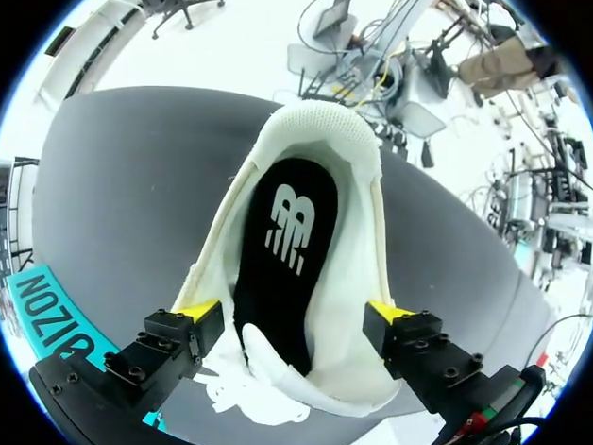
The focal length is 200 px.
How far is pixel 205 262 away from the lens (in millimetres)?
87

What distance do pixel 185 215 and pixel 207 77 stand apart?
1.186 m

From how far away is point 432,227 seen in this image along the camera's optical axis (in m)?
0.182

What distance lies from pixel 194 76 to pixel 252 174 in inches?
52.33

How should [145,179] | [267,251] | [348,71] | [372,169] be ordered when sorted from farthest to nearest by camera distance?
[348,71]
[145,179]
[267,251]
[372,169]

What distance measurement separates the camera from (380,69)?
2.167 ft

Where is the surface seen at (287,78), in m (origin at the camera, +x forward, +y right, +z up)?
(0.793, -0.043, 0.703)

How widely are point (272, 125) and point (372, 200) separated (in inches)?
2.32

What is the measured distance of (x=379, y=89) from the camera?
72.1 centimetres

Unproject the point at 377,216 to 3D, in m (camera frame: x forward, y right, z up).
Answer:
(0.093, 0.040, 0.003)

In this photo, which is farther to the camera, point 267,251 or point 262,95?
point 262,95

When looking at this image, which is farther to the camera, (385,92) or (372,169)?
(385,92)

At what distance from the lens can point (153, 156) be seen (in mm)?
166

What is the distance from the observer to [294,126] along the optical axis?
0.265 feet

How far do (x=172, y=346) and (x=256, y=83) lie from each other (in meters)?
1.177

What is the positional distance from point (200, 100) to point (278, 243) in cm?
17.1

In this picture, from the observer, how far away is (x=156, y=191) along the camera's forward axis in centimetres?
16.8

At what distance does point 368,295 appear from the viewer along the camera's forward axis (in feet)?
0.320

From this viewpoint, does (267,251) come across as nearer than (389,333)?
No

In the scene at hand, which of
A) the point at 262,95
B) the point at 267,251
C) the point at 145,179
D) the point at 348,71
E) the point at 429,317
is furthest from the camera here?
the point at 262,95

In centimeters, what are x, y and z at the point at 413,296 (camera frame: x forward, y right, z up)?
(18.5, 13.1, -8.2)

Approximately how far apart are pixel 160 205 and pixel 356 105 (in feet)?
2.978

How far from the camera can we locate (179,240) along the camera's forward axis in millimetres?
172
